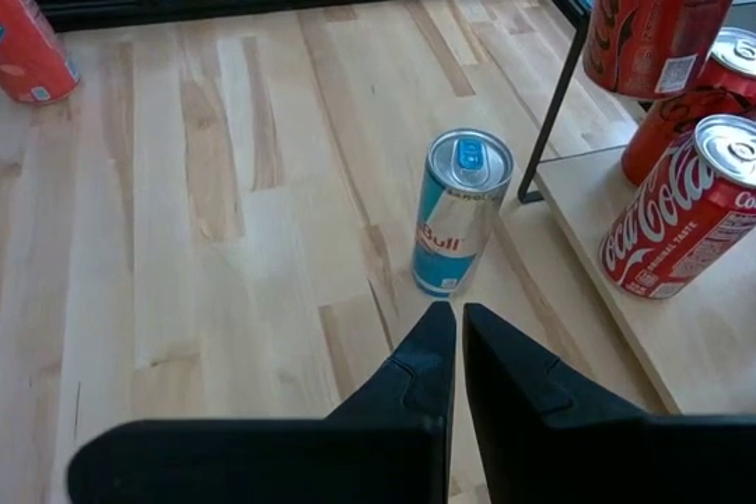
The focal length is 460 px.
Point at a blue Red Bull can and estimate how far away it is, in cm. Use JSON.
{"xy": [455, 210], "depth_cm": 27.2}
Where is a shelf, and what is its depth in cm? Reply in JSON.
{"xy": [707, 336], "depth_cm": 31.8}
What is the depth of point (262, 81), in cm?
49.0
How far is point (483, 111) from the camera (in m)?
0.495
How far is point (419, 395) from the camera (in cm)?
6.3
